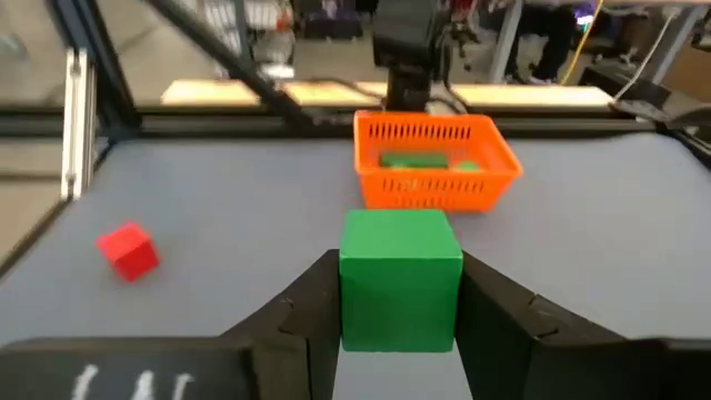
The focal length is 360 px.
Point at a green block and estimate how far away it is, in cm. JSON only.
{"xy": [401, 250], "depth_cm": 8.9}
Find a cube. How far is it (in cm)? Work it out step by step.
Location: (127, 249)
Opposite edges: (115, 230), (146, 273)
Size in pixels = √((146 - 115)² + (273 - 230)²) = 53 px
True size ≈ 4.0 cm
Depth = focal length × true size / size in pixels = 360 × 4.0 / 53 = 27.2 cm
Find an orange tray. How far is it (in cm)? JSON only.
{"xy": [462, 137], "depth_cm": 40.4}
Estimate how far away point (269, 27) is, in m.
2.389
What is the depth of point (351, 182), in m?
0.390
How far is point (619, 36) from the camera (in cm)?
346.7
